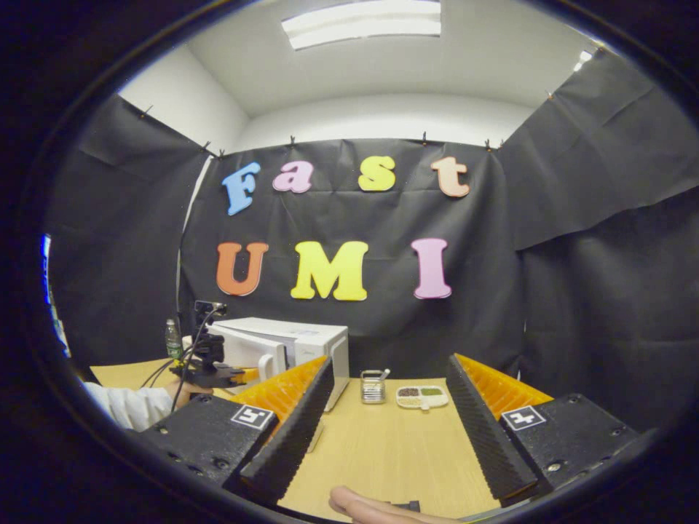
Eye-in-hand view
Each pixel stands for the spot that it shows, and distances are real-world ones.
The direct distance between the spot at column 210, row 213 and the spot at column 498, row 240 works out to 1545 mm.
The distance separating the spot at column 561, row 182 and the spot at column 505, row 224 is roughly 393 mm.
The spot at column 505, row 224 lies at roughly 910 mm from the camera.
